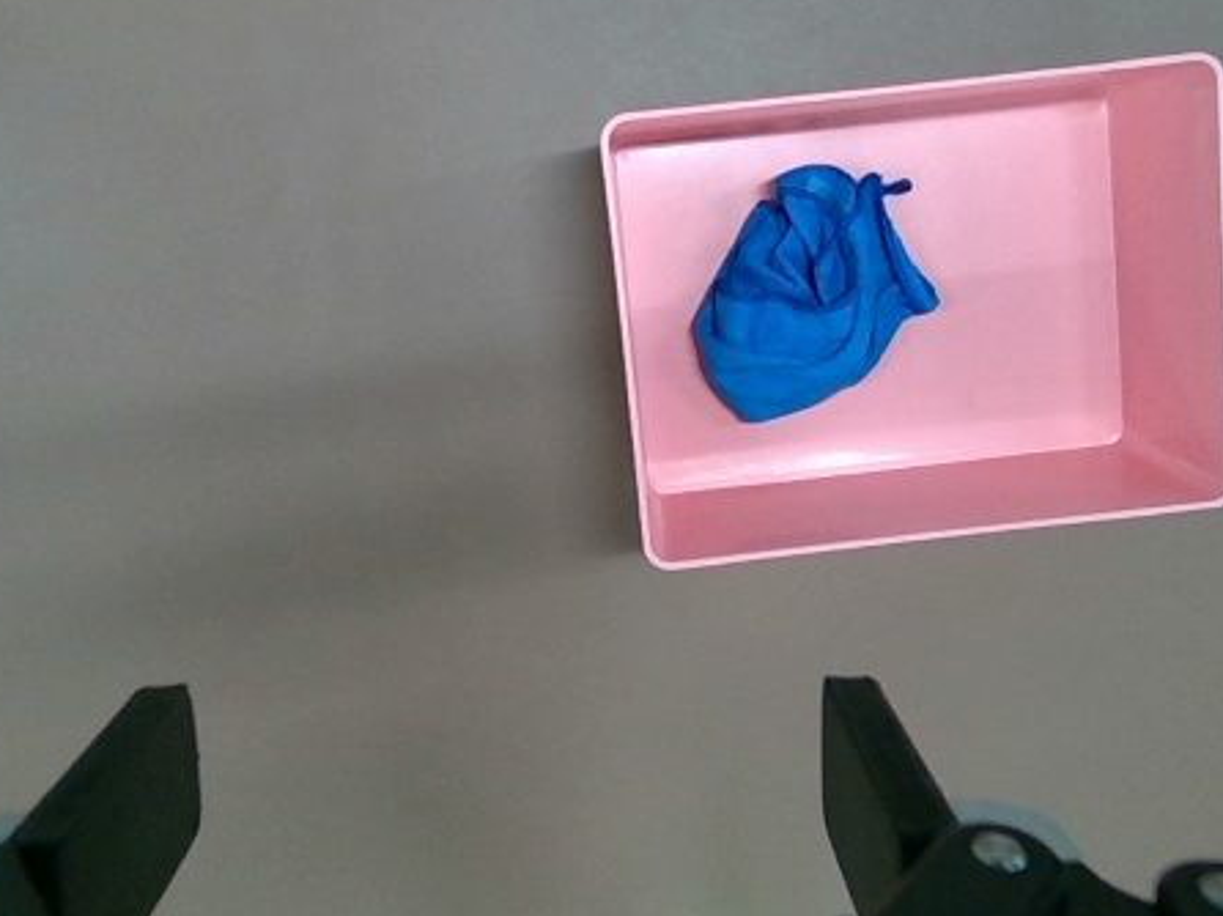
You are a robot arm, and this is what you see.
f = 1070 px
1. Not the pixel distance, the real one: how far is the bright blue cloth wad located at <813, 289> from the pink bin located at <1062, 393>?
Approx. 180 millimetres
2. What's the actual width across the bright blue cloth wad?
Approx. 141 millimetres
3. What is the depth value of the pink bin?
Approx. 650 millimetres
